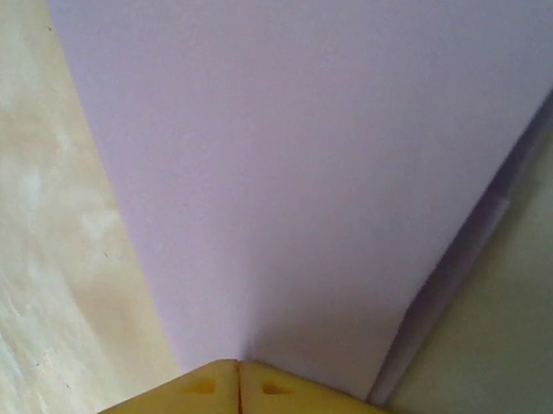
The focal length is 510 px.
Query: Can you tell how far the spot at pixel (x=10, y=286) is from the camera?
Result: It's about 0.148 m away.
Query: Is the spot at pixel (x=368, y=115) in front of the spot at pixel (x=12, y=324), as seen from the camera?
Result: Yes.
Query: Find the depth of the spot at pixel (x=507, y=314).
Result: Its depth is about 0.063 m.
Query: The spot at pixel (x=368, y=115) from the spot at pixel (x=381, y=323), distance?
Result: Somewhere around 0.029 m.
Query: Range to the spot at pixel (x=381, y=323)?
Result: Maybe 0.073 m.
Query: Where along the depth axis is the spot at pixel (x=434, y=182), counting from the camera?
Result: I'd estimate 0.064 m.
